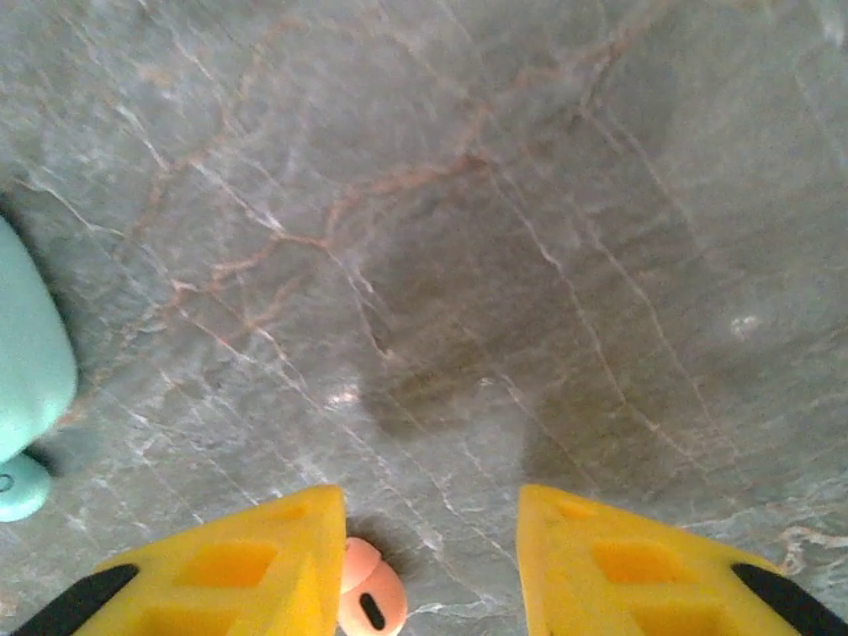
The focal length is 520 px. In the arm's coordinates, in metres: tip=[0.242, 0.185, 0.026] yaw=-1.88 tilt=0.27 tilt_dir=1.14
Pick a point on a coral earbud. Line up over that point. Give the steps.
Coral earbud: pixel (372, 603)
Spot straight below the gripper: (446, 469)
Error right in the image ≈ -0.012 m
Error up in the image ≈ -0.031 m
Image right, in the arm's axes = (cos(yaw), sin(yaw)) = (cos(-1.88), sin(-1.88)) = (-0.304, -0.953)
Image up, in the arm's axes = (-sin(yaw), cos(yaw)) = (0.953, -0.304)
Move = error right × image right + error up × image up = -0.012 × (-0.304, -0.953) + (-0.031) × (0.953, -0.304) = (-0.026, 0.021) m
New position = tip + move = (0.242, 0.185) + (-0.026, 0.021) = (0.216, 0.206) m
Length of the move = √((-0.026)² + 0.021²) = 0.033 m
Lined up before the move (within 0.02 m)? 0.033 ≥ 0.02, so no
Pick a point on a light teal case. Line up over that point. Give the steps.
Light teal case: pixel (36, 357)
Spot straight below the gripper: (446, 469)
Error right in the image ≈ -0.079 m
Error up in the image ≈ 0.021 m
Image right, in the arm's axes = (cos(yaw), sin(yaw)) = (cos(-1.88), sin(-1.88)) = (-0.304, -0.953)
Image up, in the arm's axes = (-sin(yaw), cos(yaw)) = (0.953, -0.304)
Move = error right × image right + error up × image up = -0.079 × (-0.304, -0.953) + 0.021 × (0.953, -0.304) = (0.044, 0.069) m
New position = tip + move = (0.242, 0.185) + (0.044, 0.069) = (0.286, 0.254) m
Length of the move = √(0.044² + 0.069²) = 0.082 m
Lined up before the move (within 0.02 m)? 0.082 ≥ 0.02, so no
